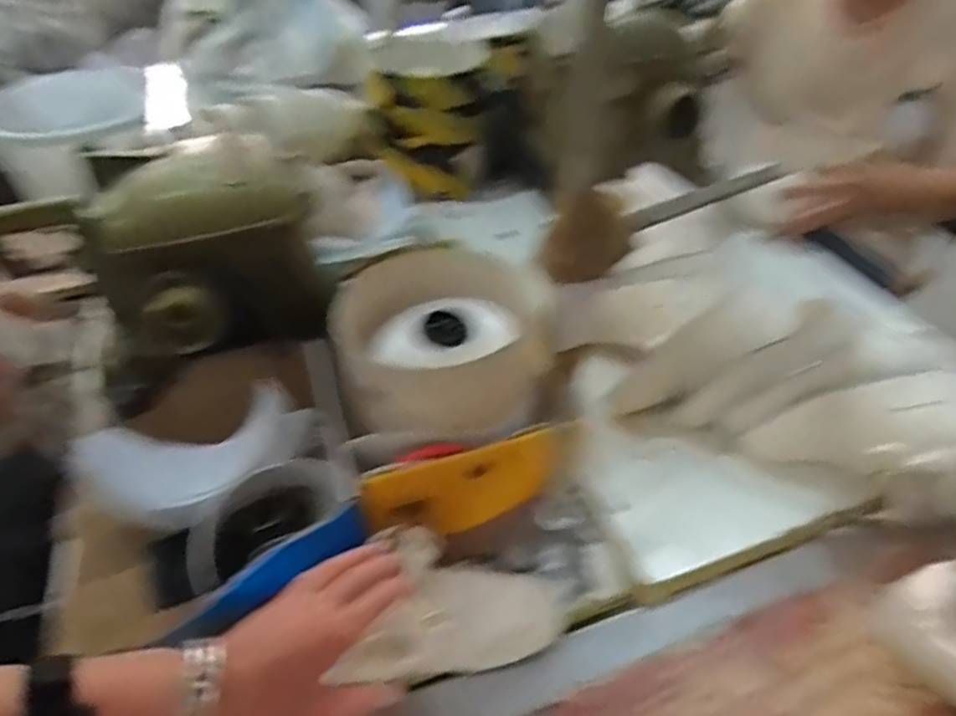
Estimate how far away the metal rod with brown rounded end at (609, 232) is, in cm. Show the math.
Endpoints: (557, 282), (777, 164)
True size ≈ 17.8 cm
Size in the image = √((777 - 557)² + (282 - 164)²) = 250 px
Focal length ≈ 660 px
Depth = focal length · true size / size in the image = 660 · 17.8 / 250 = 47.0 cm
